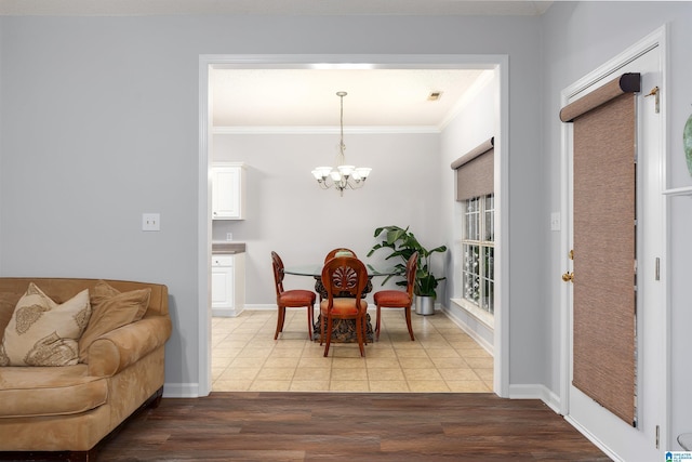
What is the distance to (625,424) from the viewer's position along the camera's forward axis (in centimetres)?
229

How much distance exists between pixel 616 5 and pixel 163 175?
2788mm

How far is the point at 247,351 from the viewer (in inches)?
177

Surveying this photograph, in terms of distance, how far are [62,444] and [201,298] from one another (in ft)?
3.94

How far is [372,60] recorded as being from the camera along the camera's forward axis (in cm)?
321

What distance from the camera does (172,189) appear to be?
3.23 metres

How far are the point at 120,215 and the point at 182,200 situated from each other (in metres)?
0.43

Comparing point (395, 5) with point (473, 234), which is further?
point (473, 234)

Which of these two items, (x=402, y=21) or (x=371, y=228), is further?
(x=371, y=228)

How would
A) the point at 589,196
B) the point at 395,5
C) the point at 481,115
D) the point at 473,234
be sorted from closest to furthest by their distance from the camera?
the point at 589,196 < the point at 395,5 < the point at 481,115 < the point at 473,234

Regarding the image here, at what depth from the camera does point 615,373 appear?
2.32 m

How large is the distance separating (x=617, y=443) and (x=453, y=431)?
31.8 inches

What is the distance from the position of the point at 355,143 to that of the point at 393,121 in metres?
0.67

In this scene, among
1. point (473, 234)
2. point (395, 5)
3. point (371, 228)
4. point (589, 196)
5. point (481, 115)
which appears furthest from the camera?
point (371, 228)

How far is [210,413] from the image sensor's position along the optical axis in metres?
2.94

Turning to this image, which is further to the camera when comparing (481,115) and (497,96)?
(481,115)

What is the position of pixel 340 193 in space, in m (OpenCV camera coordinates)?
(-0.08, -0.53, 6.78)

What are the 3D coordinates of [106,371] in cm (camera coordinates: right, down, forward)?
(-114, 67, 229)

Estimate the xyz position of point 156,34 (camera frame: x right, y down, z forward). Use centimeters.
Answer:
(-128, -132, 323)

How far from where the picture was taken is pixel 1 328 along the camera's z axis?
9.25 ft

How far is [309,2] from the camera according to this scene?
10.0ft

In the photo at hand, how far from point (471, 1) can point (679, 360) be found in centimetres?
234

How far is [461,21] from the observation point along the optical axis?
10.6ft
